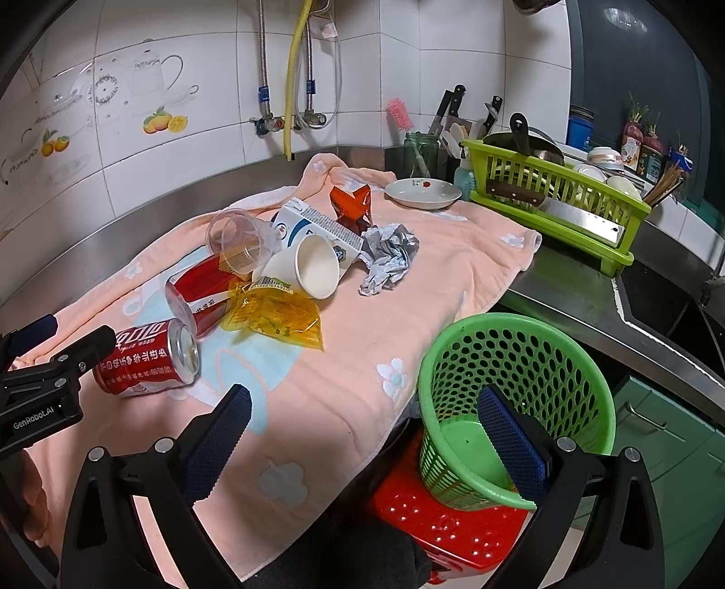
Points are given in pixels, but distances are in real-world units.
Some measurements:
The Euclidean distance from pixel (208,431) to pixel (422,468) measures 40.7 centimeters.
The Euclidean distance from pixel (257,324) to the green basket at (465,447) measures 41.9 centimeters.
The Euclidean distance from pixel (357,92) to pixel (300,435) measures 81.3 centimeters.
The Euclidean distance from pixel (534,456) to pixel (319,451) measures 17.7 centimeters.
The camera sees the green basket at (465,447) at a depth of 44.4 centimeters.
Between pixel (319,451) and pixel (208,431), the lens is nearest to pixel (208,431).
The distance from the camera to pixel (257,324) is 28.6 centimeters.
